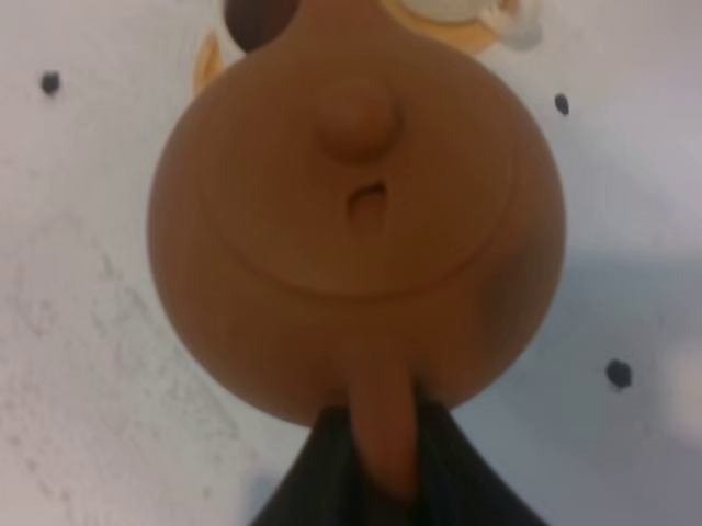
**Question:** Is the surface at (119, 34) set back farther from the camera than the surface at (429, 501)? True or false?
**Answer:** true

**Question:** If I'm looking through this camera, how far away is the surface at (607, 444)? I need it in centimetres.
**Answer:** 23.4

**Question:** Where along the depth axis is the surface at (684, 327), counting from the camera? I need it in centimetres.
**Answer:** 25.0

**Question:** From the camera, how far is the surface at (184, 443)? I need it in centimetres.
**Answer:** 22.2

**Question:** I want to know how far the surface at (119, 34) is from the surface at (607, 444). I need it in centimetres.
**Answer:** 23.8

**Question:** What is the distance between the camera and the surface at (238, 44)? I need it in centimetres.
**Answer:** 22.4

**Question:** please estimate depth for the surface at (577, 276)
I need it in centimetres.
**Answer:** 25.2

